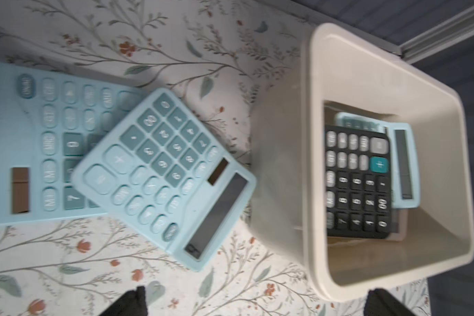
Seen from the reverse side of a transparent slide of this photo, which side of the light blue calculator at 160,174 is the black calculator at 357,160 on: left or right? -> left
On which side of the light blue calculator at 160,174, right or left as the camera sees it, should a brace go so it doesn't tip when the gripper pulls it sideways? -> right
Sweeping sideways from the photo's centre, which direction gets you to the black calculator at 357,160 before you hit the edge, right or left? -> right
